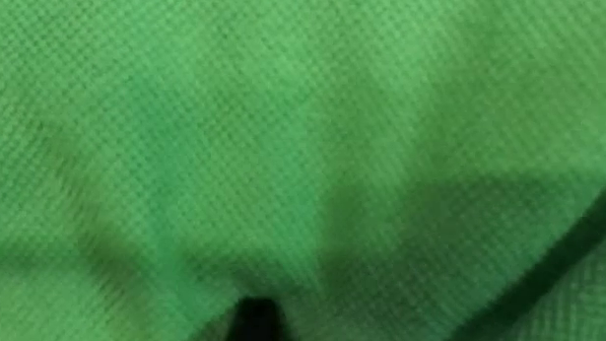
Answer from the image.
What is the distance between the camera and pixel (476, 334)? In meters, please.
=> It's about 0.146 m away.
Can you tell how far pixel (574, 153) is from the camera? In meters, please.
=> Maybe 0.136 m.
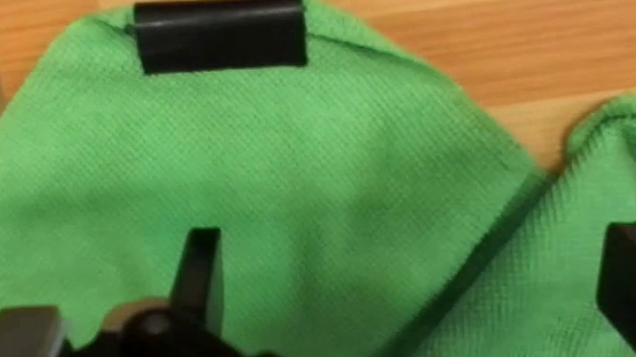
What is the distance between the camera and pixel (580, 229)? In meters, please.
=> It's about 0.215 m away.
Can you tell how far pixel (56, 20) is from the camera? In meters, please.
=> Maybe 0.218 m.
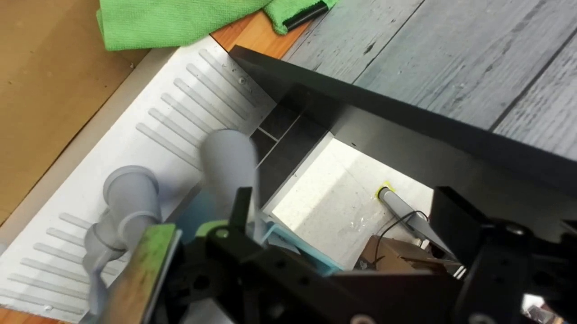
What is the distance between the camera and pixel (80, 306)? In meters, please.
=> It's about 0.364 m away.
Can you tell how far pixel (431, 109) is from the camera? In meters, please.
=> Maybe 0.202 m.
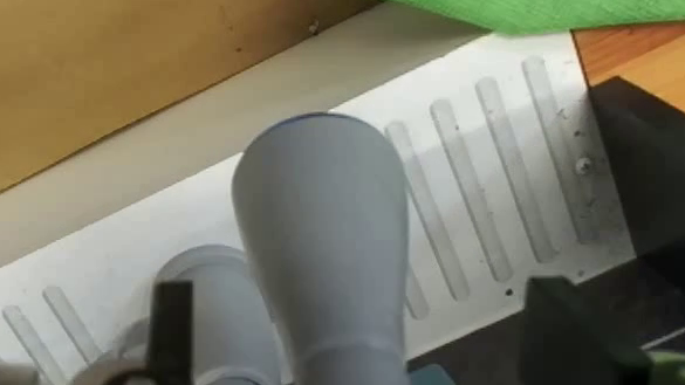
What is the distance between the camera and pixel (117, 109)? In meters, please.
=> It's about 0.401 m away.
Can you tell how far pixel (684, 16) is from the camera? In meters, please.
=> Maybe 0.323 m.
